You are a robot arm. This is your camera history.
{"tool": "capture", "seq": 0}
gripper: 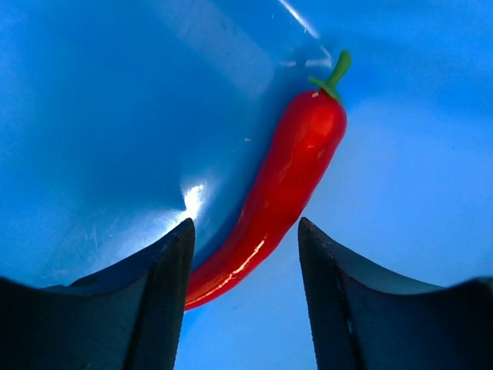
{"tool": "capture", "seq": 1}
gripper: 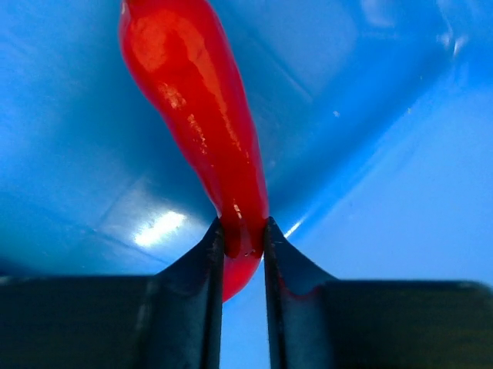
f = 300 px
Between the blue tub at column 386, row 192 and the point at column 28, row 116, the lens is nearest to the point at column 28, row 116.
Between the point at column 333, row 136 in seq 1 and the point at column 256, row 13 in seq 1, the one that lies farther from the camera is the point at column 333, row 136 in seq 1.
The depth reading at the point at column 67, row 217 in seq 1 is 13 cm.
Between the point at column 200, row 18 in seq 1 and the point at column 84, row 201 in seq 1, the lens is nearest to the point at column 200, row 18 in seq 1.
